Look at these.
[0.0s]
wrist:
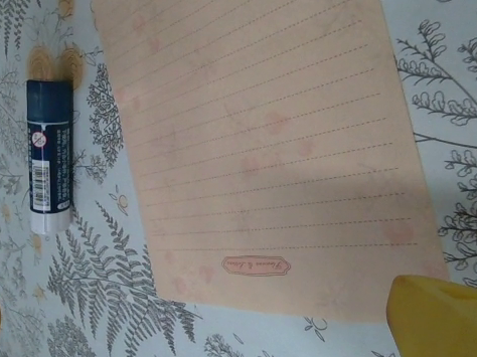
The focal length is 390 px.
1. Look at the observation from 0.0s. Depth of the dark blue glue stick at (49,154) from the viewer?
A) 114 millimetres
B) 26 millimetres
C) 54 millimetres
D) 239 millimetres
D
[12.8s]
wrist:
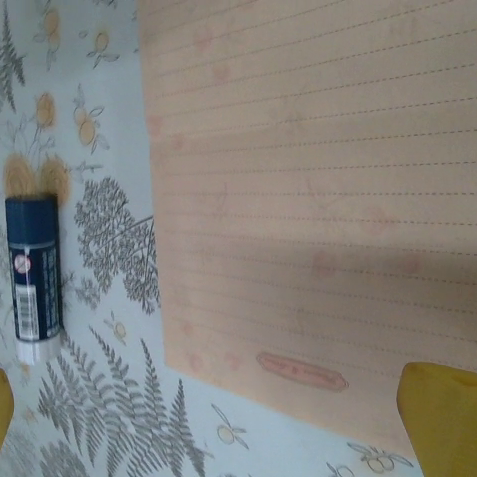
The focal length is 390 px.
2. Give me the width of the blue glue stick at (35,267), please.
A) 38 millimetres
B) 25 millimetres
B
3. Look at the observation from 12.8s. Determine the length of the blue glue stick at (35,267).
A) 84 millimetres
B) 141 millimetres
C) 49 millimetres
A
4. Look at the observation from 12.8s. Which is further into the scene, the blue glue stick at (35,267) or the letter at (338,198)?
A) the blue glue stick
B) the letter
A
